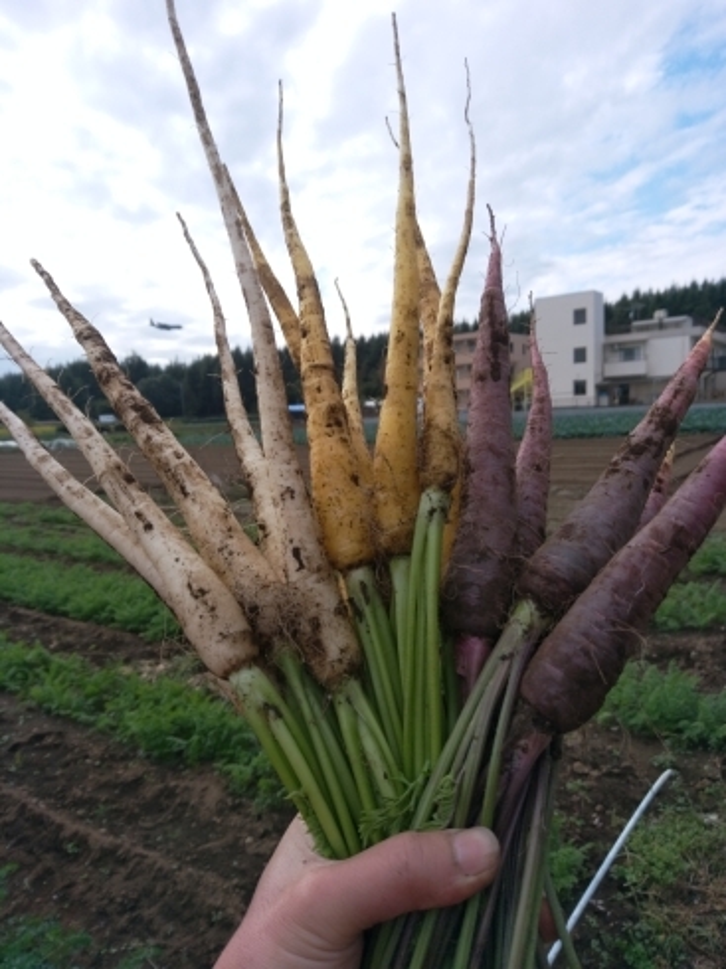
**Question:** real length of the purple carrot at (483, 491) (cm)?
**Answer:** 17.6

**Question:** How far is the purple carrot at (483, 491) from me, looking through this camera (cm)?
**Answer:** 35.8

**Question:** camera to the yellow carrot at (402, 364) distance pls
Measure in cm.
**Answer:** 37.7

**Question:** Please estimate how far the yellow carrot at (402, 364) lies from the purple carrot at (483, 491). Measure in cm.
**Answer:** 6.1

